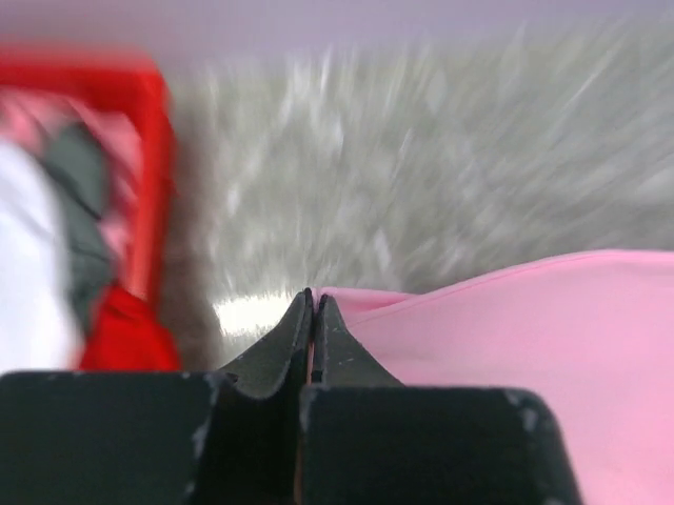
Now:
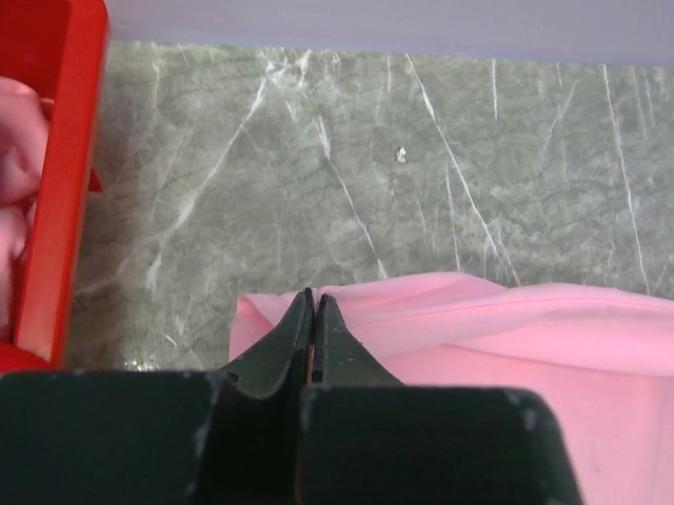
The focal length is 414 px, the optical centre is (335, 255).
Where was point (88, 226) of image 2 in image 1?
[176, 220]
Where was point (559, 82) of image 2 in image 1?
[580, 61]
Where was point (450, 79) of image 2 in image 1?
[456, 77]
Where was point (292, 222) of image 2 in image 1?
[309, 212]
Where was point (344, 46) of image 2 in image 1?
[358, 62]
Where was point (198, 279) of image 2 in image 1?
[243, 253]
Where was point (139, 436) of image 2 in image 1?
on the gripper
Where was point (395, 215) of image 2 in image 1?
[392, 202]
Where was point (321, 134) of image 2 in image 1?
[335, 141]
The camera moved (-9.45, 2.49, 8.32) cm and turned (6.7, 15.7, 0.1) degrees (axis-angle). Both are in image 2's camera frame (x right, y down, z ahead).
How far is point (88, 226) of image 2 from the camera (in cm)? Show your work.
In image 1: (176, 220)
Lens distortion: small
Without the rotation = (176, 220) rotated by (-6.7, -15.7, -0.1) degrees = (27, 268)
Shift in x = 27 - 88 = -61 px
Pixels from centre = 27 - 335 = -308 px
Depth = (focal length * move right - pixels from centre * move ahead) / shift = (414 * (-9.45) - (-308) * 8.32) / (-61) = (-3912.3 - (-2562.56)) / (-61) = -1349.74 / (-61) = 22.1 cm
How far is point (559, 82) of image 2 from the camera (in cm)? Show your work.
In image 1: (580, 61)
Lens distortion: small
Without the rotation = (580, 61) rotated by (-6.7, -15.7, -0.1) degrees = (438, 134)
Shift in x = 438 - 559 = -121 px
Pixels from centre = 438 - 335 = 103 px
Depth = (focal length * move right - pixels from centre * move ahead) / shift = (414 * (-9.45) - 103 * 8.32) / (-121) = (-3912.3 - 856.96) / (-121) = -4769.26 / (-121) = 39.4 cm
